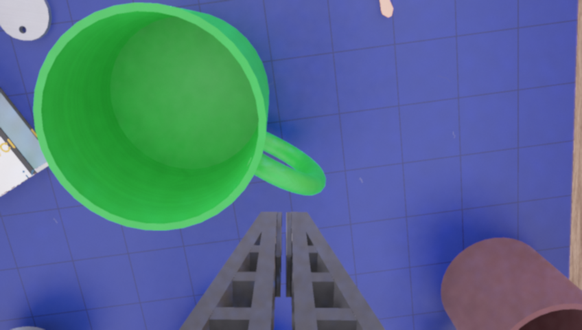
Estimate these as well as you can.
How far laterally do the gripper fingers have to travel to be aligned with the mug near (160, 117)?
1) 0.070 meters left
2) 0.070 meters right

1) 0.070 meters left

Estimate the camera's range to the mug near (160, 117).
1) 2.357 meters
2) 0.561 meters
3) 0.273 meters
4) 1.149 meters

3) 0.273 meters

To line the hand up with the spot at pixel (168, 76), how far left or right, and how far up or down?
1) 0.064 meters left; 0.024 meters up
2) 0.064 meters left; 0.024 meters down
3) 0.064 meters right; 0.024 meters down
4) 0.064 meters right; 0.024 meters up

1) 0.064 meters left; 0.024 meters up

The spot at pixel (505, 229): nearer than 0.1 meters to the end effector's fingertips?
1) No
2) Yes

1) No

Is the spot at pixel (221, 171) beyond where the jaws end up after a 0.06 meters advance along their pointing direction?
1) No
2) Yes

2) Yes

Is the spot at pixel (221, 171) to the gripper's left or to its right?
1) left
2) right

1) left

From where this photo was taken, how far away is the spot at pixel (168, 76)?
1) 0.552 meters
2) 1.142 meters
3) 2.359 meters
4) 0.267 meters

4) 0.267 meters

